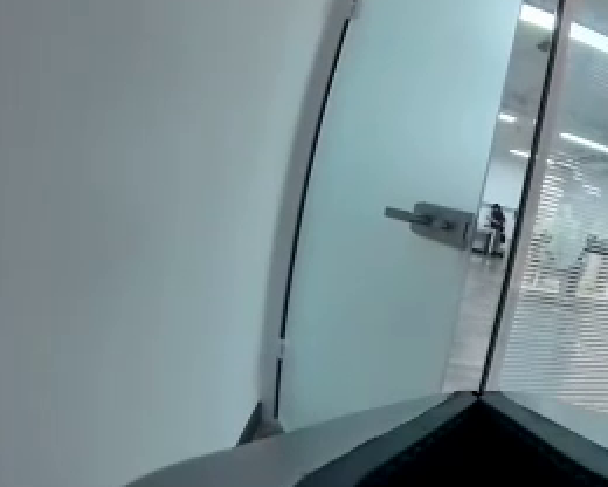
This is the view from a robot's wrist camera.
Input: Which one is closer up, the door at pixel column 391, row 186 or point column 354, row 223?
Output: The door at pixel column 391, row 186
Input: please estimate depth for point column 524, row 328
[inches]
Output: 51.8 in
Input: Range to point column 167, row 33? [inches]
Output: 20.9 in
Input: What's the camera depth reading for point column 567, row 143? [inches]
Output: 45.8 in
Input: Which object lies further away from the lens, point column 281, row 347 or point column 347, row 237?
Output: Point column 281, row 347
